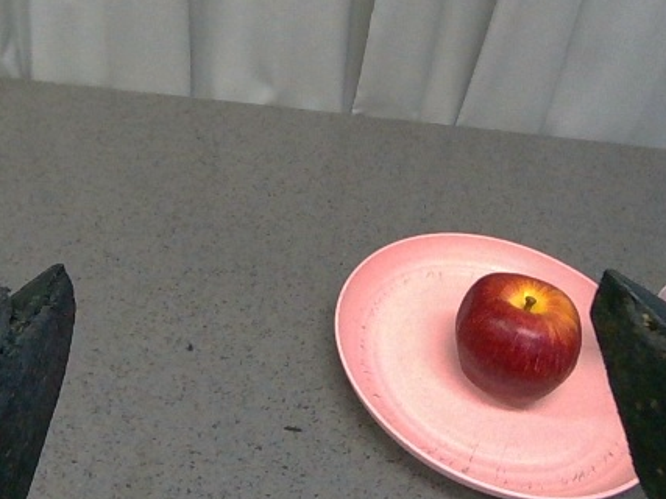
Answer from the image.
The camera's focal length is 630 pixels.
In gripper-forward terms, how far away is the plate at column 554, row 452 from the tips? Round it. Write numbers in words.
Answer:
seventeen centimetres
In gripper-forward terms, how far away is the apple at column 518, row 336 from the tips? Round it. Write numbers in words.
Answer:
twenty centimetres
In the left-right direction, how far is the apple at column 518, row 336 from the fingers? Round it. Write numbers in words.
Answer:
right fourteen centimetres
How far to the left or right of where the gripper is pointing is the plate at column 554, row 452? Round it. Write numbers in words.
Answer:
right seventeen centimetres
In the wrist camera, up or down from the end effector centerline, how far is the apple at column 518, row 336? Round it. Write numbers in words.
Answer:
down twenty-one centimetres
